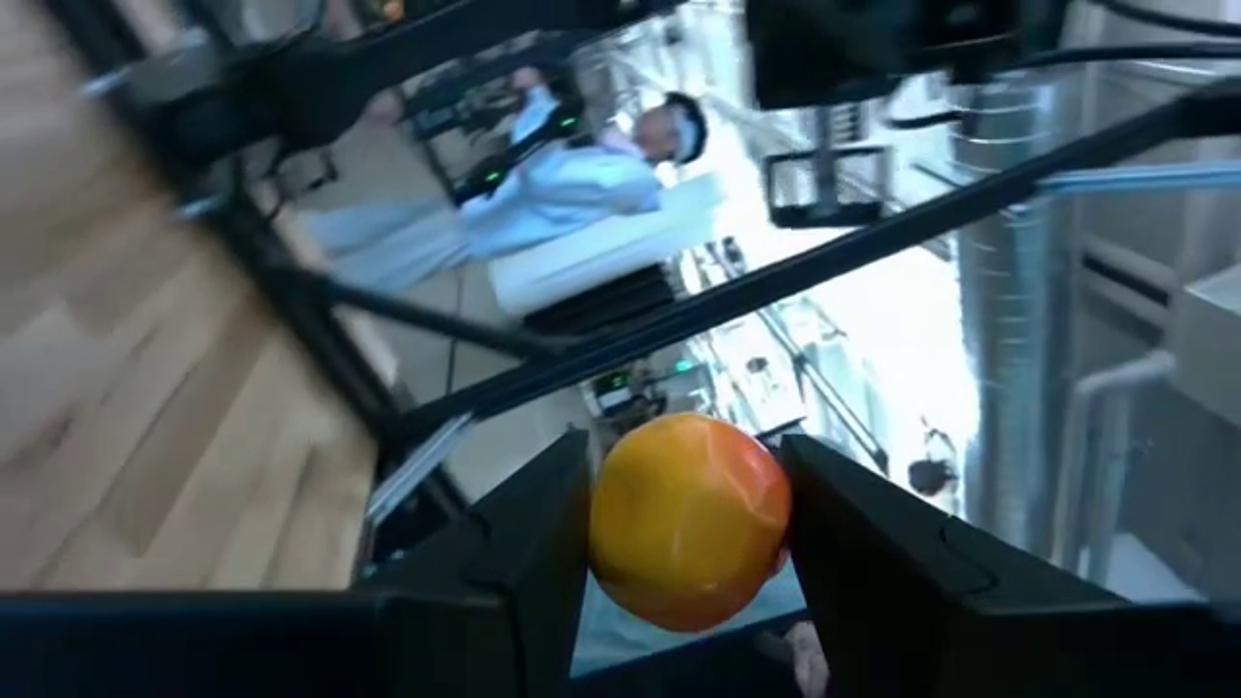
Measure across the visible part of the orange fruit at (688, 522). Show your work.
True size ≈ 3.2 cm
Opposite edges: (675, 631), (702, 415)
Size in the image = √((702 − 675)² + (631 − 415)²) = 218 px
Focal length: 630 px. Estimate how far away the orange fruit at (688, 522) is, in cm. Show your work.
Distance = focal length × true size / size in the image = 630 × 3.2 / 218 = 9.2 cm
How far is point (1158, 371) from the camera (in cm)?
204.2
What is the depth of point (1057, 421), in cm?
260.2
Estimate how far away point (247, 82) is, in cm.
51.6
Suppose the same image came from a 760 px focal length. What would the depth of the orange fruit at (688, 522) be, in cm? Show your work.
Distance = focal length × true size / size in the image = 760 × 3.2 / 218 = 11.2 cm
